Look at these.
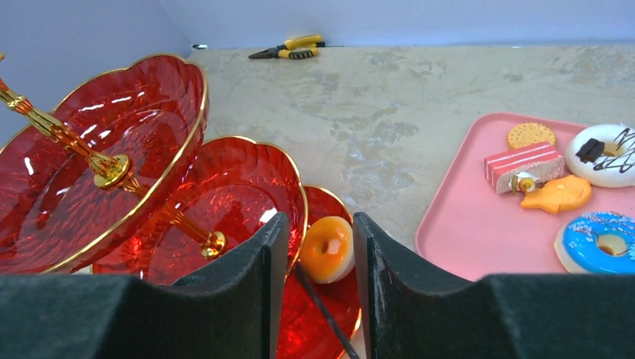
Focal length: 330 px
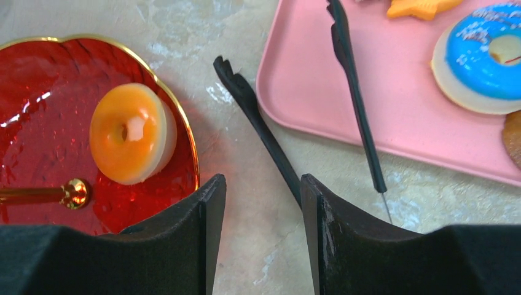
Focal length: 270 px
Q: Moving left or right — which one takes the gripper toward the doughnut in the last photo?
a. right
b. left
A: b. left
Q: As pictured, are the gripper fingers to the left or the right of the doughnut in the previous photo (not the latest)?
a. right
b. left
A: b. left
